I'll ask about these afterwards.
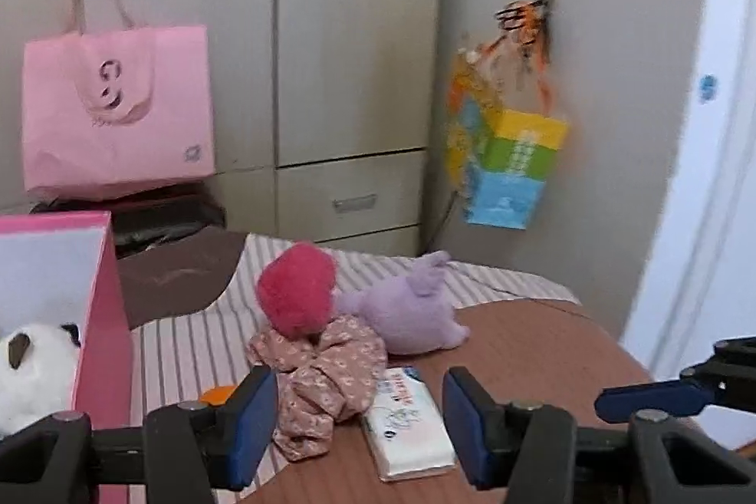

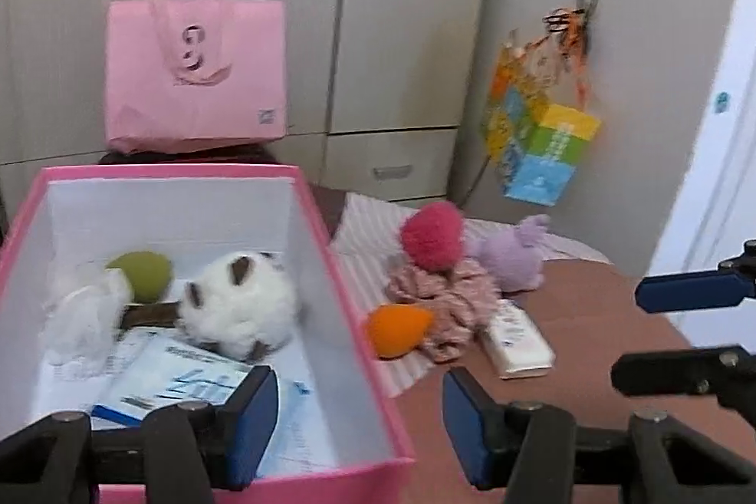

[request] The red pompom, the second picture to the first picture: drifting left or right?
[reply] left
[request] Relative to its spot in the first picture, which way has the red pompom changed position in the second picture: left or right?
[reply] right
